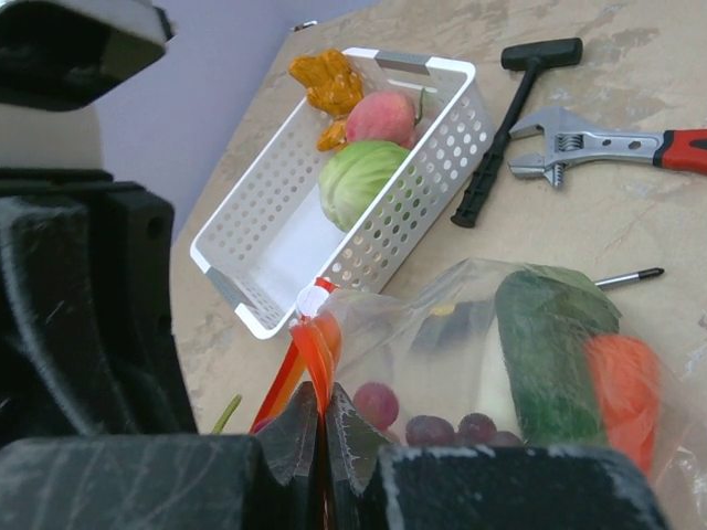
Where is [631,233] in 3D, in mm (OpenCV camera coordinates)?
(200, -23, 356)

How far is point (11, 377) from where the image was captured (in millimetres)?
124

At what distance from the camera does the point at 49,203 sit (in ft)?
0.376

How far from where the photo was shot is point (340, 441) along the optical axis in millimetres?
90

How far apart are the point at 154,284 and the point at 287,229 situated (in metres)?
0.441

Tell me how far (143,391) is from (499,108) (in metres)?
0.450

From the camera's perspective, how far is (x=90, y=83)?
0.402 feet

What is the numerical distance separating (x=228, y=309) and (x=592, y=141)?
426 millimetres

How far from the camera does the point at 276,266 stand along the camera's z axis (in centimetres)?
56.6

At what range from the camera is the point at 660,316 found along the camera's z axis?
32.0 cm

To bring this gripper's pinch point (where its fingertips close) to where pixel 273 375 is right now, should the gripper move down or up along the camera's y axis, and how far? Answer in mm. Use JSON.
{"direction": "down", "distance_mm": 77}

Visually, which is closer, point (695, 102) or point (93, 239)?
point (93, 239)

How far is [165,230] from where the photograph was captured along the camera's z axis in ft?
0.491

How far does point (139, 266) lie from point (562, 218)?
13.52 inches

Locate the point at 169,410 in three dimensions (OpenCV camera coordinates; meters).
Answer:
(-0.056, 0.044, 0.142)

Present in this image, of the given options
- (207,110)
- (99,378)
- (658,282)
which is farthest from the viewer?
(207,110)

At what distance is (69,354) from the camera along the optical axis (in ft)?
0.385

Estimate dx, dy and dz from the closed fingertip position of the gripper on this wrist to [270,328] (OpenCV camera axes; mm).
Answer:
(-63, 17, 267)

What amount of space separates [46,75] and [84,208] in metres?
0.033

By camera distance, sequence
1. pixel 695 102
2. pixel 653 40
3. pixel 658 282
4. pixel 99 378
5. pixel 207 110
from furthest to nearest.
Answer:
pixel 207 110, pixel 653 40, pixel 695 102, pixel 658 282, pixel 99 378

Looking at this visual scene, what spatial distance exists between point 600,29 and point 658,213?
0.715ft

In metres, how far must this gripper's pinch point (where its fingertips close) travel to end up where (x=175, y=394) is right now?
0.046

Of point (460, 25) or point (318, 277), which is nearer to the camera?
point (318, 277)

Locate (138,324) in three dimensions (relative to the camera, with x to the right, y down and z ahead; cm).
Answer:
(-6.5, 1.8, 14.0)

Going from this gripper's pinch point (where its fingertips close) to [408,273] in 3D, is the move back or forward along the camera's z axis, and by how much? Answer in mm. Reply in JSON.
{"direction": "forward", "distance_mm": 307}

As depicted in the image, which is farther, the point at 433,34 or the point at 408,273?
the point at 433,34

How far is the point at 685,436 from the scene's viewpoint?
28.0cm
